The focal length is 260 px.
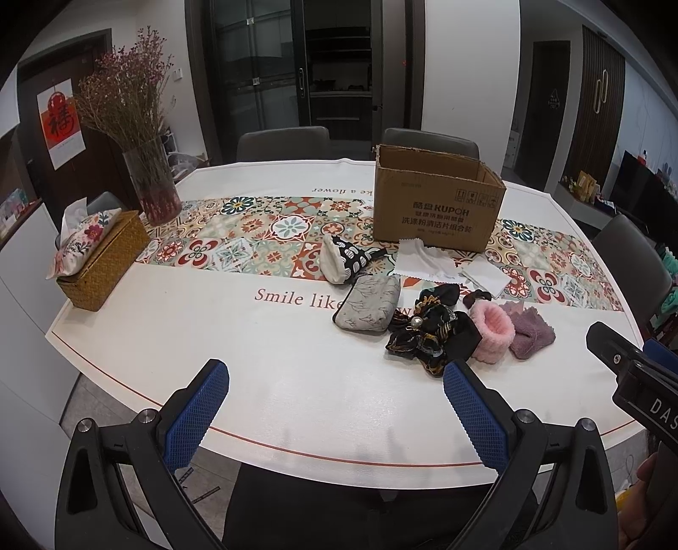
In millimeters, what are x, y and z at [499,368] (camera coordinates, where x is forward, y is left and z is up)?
(306, -233, -115)

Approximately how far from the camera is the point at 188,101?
4.466ft

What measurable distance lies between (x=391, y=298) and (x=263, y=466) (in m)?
0.272

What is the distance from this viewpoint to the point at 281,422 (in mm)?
277

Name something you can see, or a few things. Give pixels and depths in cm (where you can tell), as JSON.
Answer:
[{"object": "purple fluffy cloth", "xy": [530, 332], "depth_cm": 29.6}, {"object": "black-and-white patterned pouch", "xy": [343, 259], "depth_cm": 39.9}, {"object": "woven tissue box", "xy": [104, 262]}, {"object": "open cardboard box", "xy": [437, 207], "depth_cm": 42.0}, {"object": "pink fluffy band", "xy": [492, 334]}, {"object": "grey pouch", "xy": [369, 306], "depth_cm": 35.9}]

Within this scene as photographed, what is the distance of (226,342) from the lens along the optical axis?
358 millimetres

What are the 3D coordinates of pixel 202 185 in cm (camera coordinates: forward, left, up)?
(78.4, 47.2, 36.2)

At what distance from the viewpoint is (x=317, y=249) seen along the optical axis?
495 millimetres

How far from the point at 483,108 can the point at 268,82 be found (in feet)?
4.692

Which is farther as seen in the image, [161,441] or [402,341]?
[402,341]

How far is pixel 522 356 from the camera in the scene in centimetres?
30.2

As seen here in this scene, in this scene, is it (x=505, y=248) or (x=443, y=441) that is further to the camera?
(x=505, y=248)

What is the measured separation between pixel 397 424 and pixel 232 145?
2195 millimetres

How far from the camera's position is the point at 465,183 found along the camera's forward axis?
0.372 m

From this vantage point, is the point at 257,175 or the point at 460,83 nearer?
the point at 257,175

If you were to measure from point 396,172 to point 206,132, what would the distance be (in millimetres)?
1926

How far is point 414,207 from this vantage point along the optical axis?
42.9 cm

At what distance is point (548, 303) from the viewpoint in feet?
1.233
